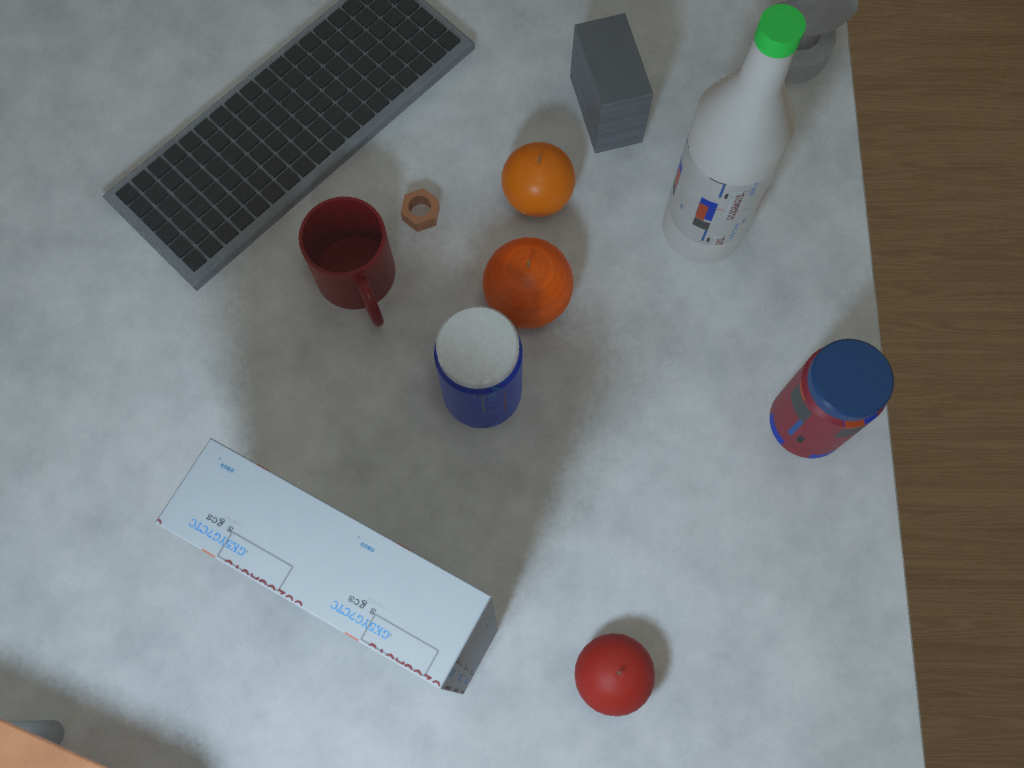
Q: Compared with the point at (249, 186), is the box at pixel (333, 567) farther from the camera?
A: No.
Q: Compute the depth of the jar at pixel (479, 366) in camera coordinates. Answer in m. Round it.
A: 0.80 metres.
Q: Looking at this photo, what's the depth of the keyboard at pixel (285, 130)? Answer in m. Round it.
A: 0.98 metres.
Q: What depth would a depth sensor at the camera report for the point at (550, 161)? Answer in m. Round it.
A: 0.92 metres.
